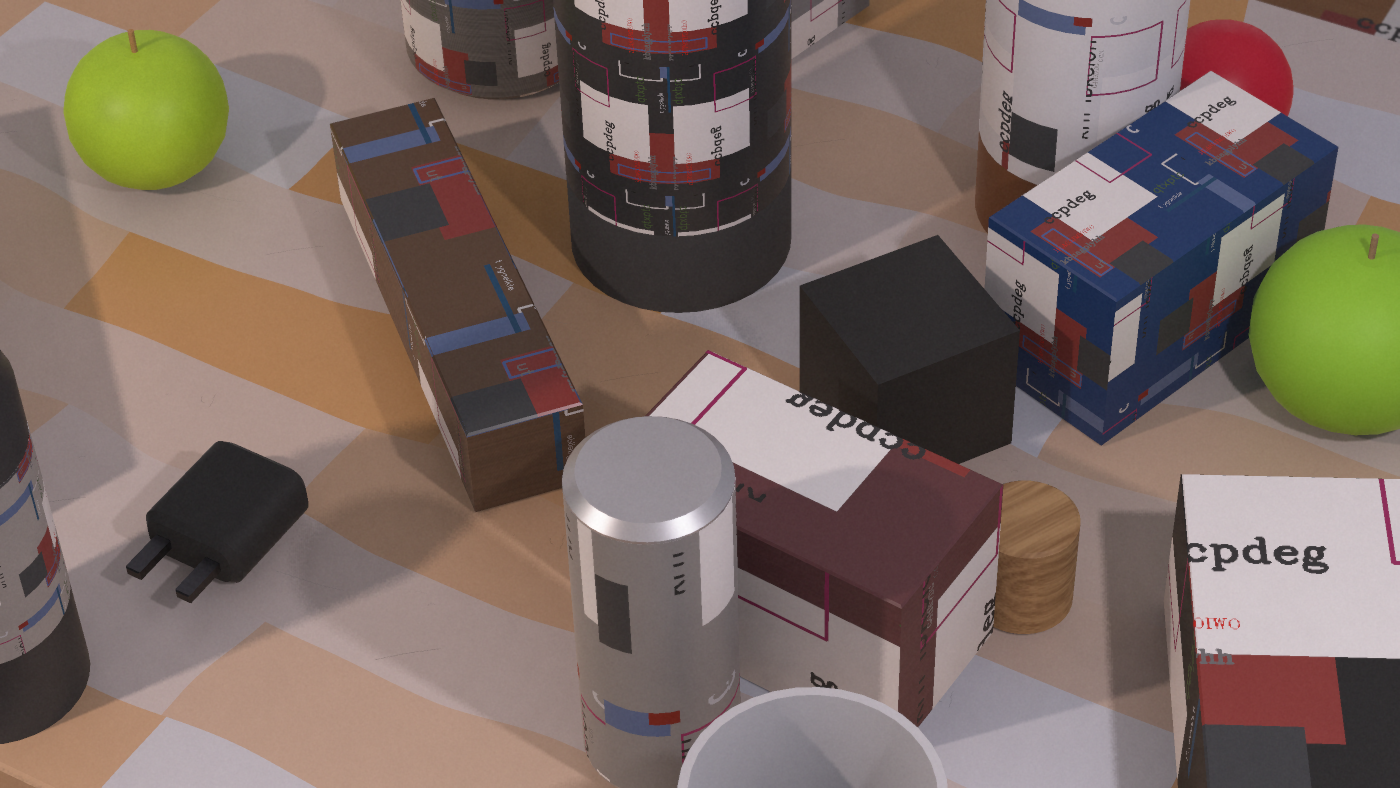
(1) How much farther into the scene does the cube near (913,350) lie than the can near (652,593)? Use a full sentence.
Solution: In this image, the cube near (913,350) is behind the can near (652,593) by roughly 14.2 centimetres.
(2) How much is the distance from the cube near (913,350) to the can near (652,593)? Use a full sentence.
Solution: The segment joining the cube near (913,350) and the can near (652,593) has a length of 18.5 centimetres.
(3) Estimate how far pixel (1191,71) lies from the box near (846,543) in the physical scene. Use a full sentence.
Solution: The vector from the box near (846,543) to pixel (1191,71) has a length of 31.1 centimetres.
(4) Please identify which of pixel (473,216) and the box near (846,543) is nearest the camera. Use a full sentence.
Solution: In the comparison between pixel (473,216) and the box near (846,543), the closer to the camera is the box near (846,543).
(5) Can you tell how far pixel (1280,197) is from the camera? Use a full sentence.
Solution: In camera coordinates, pixel (1280,197) has a depth of 107.4 centimetres.
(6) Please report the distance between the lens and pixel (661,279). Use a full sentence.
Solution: Pixel (661,279) lies at roughly 112.6 centimetres from the camera.
